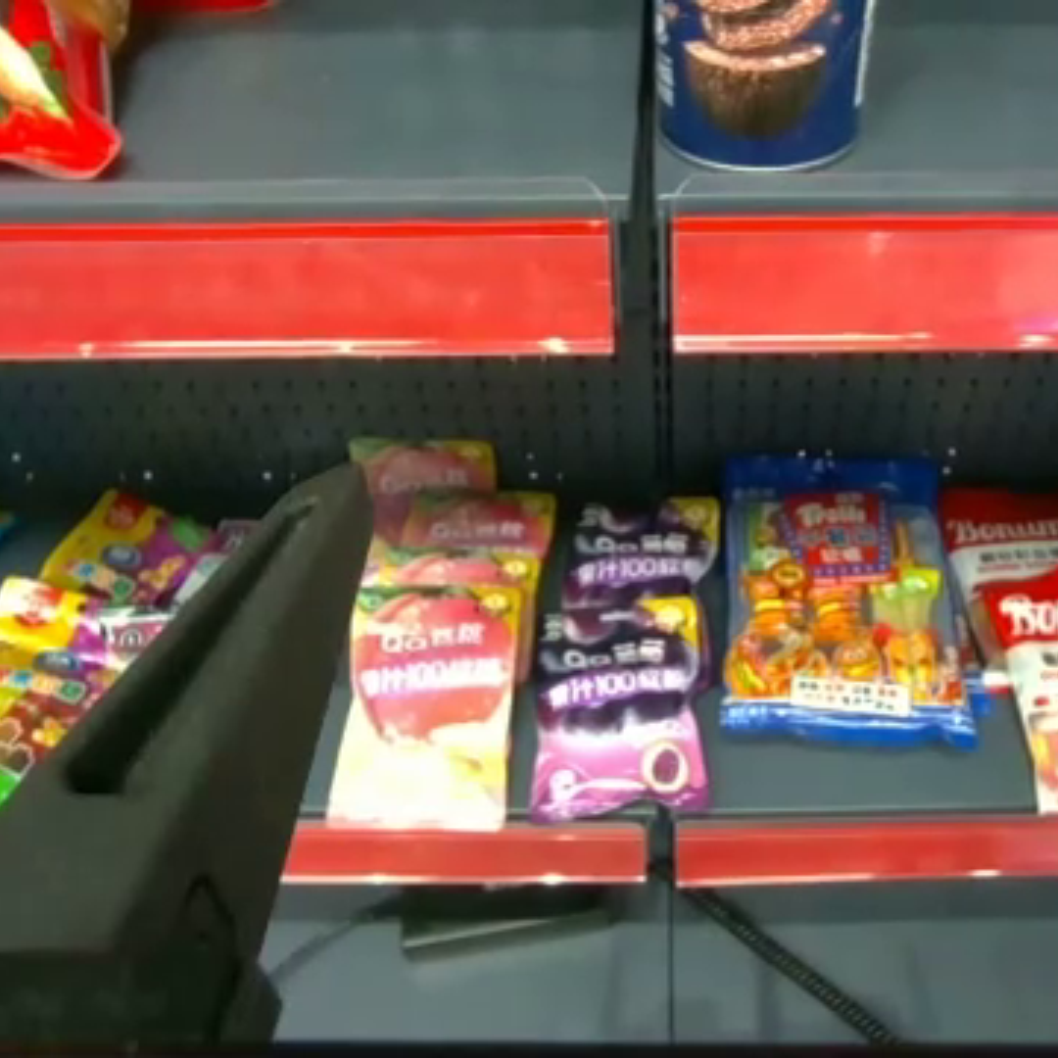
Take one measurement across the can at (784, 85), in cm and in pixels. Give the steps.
True span ≈ 6.1 cm
Endpoints: (659, 85), (862, 85)
Apparent span = 862 − 659 = 203 px
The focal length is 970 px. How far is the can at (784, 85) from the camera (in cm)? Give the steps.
Distance = focal length × true span ÷ apparent span = 970 × 6.1 ÷ 203 = 29.1 cm
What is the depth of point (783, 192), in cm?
28.3
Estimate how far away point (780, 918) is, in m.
0.93
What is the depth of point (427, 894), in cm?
91.4
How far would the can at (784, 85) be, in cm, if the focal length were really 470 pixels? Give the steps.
Distance = focal length × true span ÷ apparent span = 470 × 6.1 ÷ 203 = 14.1 cm
